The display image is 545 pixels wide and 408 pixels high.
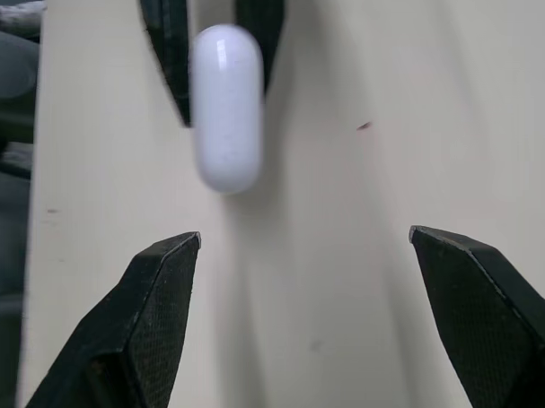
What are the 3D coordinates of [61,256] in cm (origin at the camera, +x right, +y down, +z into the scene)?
(-10.3, 2.6, 17.1)

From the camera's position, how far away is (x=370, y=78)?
0.192m

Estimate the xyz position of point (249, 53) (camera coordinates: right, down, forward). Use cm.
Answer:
(-0.7, -4.4, 10.3)

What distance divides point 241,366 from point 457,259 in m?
0.118

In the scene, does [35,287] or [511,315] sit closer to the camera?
[511,315]

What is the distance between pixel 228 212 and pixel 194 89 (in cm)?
7.9

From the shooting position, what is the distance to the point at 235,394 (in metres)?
0.158

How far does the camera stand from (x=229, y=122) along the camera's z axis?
3.94 inches

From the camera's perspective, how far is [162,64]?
11.4cm

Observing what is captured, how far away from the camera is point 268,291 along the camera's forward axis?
0.167m

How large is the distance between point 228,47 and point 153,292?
0.232 feet

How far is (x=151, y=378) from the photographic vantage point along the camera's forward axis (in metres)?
0.065

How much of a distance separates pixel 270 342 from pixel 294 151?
95 millimetres

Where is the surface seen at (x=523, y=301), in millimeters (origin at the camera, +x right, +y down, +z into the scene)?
(46, 18, 62)

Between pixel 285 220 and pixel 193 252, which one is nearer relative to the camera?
pixel 193 252

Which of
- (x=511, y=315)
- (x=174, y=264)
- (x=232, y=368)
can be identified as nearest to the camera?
(x=511, y=315)

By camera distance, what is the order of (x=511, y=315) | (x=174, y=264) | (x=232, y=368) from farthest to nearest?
(x=232, y=368) > (x=174, y=264) > (x=511, y=315)

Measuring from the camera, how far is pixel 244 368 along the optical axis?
0.160 m

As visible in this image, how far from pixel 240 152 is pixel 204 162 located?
1.1 cm

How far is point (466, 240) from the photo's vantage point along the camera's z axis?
0.081 metres

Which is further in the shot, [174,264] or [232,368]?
[232,368]

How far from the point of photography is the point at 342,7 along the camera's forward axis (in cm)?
20.0

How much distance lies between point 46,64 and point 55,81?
0.012 meters
